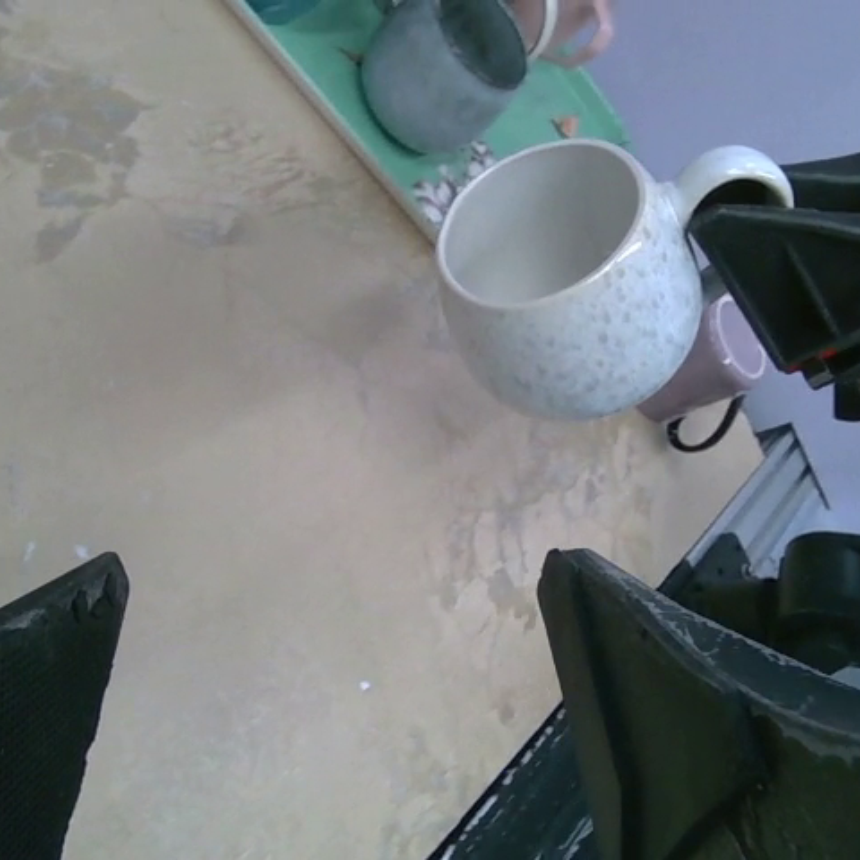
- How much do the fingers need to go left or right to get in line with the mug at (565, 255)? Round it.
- Right 8 cm.
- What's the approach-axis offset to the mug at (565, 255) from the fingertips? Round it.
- Approximately 17 cm.
